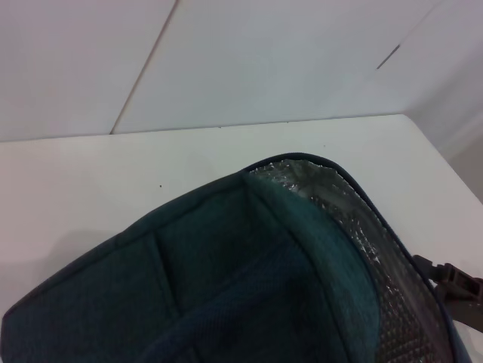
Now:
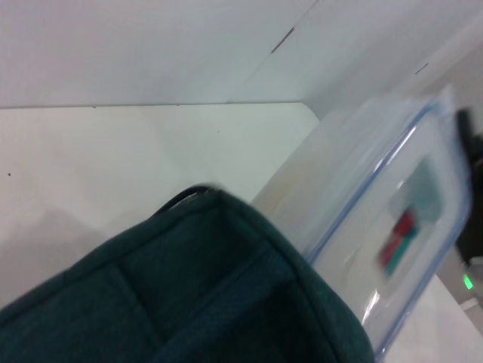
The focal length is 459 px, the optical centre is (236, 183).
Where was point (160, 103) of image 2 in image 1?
[270, 121]
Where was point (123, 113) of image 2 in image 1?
[239, 131]
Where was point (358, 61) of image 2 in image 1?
[462, 72]
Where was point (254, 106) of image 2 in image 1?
[355, 120]
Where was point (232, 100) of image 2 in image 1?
[334, 116]
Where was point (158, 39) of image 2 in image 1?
[274, 65]
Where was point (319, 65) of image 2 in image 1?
[422, 78]
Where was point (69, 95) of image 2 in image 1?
[198, 117]
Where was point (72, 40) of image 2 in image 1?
[206, 71]
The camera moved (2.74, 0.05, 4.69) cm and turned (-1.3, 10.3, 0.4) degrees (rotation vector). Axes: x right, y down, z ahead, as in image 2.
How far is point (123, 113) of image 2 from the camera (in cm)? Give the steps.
Same point in image 1: (239, 131)
Lens distortion: small
Corrected for the turn = (239, 131) rotated by (1.3, -10.3, -0.4) degrees = (155, 120)
Parallax in x = 155 - 123 = 32 px
Pixels from centre = 155 - 236 = -81 px
Depth = (focal length * move right - pixels from centre * move ahead) / parallax = (459 * 2.74 - (-81) * 4.69) / 32 = (1257.66 - (-379.89)) / 32 = 1637.55 / 32 = 51.2 cm
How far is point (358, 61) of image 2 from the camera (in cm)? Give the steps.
Same point in image 1: (462, 72)
Lens distortion: small
Corrected for the turn = (462, 72) rotated by (1.3, -10.3, -0.4) degrees = (367, 68)
Parallax in x = 367 - 358 = 9 px, too small to triangulate
Depth ≈ 86.9 cm
